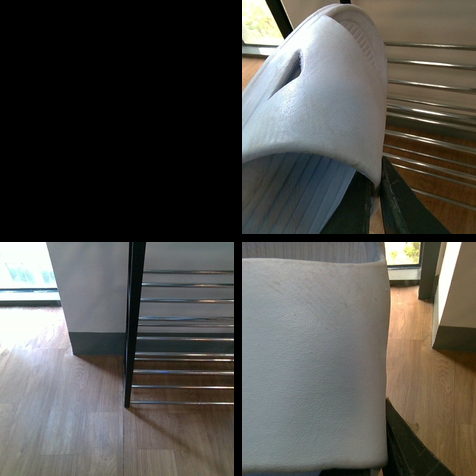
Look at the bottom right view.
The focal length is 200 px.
(1) Which of the spot at pixel column 472, row 444 and the pale blue slide at pixel column 292, row 364 is the camera farther from? Answer in a sentence.
Solution: It would be the spot at pixel column 472, row 444.
(2) Compute the norm of the vector from the spot at pixel column 472, row 444 to the pale blue slide at pixel column 292, row 364. Tell me briefly.
Solution: Looks like 573 mm.
(3) From this vantage point, how far off is the spot at pixel column 338, row 374? Tell me briefly.
Solution: About 63 mm from the camera.
(4) How far back from the lens is the spot at pixel column 407, row 298? Tell me briefly.
Solution: Approximately 814 mm.
(5) Could you estimate how far the spot at pixel column 286, row 325 is from the camera? Tell me briefly.
Solution: 62 mm from the camera.
(6) The spot at pixel column 466, row 356 vs the spot at pixel column 419, row 442, which is nearer the lens? Tell me briefly.
Solution: The spot at pixel column 419, row 442.
(7) How far back from the lens is the spot at pixel column 261, row 322? Tell me briefly.
Solution: Roughly 63 mm from the viewpoint.
